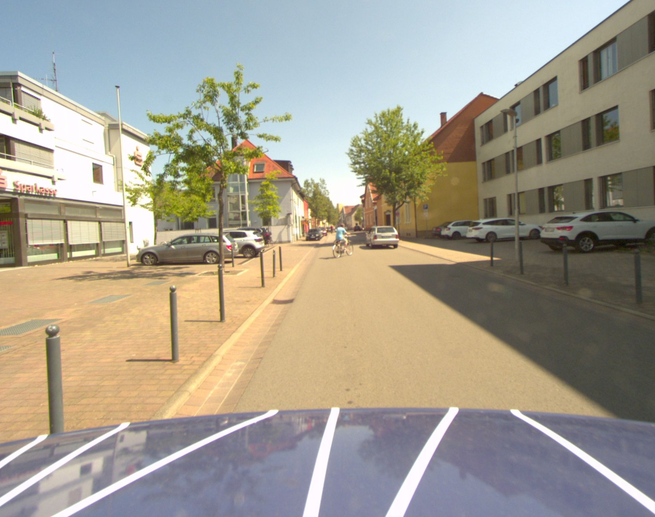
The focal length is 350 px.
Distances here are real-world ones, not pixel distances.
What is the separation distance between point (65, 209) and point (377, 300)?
19661 millimetres

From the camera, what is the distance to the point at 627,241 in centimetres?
1270

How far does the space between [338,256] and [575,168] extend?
1471 centimetres

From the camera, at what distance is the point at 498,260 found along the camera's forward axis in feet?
44.1

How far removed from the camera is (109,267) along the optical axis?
16934mm

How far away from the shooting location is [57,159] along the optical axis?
64.0ft

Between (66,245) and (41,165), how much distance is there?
4.35 m

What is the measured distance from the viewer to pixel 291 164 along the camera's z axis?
45054 mm

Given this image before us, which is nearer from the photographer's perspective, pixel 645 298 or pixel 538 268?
pixel 645 298

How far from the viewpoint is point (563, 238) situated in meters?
13.0

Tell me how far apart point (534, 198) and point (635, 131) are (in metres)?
8.43

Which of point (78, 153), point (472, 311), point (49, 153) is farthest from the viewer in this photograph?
point (78, 153)

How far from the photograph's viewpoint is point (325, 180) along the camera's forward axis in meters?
44.3

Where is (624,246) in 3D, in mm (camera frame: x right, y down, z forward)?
(12437, -505, 14322)

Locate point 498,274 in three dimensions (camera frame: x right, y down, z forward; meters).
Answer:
(5.05, 0.46, 10.23)

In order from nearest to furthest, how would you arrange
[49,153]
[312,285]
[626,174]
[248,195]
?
1. [312,285]
2. [626,174]
3. [49,153]
4. [248,195]

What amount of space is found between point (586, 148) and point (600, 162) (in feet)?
4.81

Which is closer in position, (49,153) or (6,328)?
(6,328)

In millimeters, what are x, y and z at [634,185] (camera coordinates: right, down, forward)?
(14240, -3400, 15612)

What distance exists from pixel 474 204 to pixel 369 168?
35.2ft

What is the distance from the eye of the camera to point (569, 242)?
12.8 m

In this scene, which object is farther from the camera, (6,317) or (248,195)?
(248,195)

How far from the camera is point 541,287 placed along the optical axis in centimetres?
825
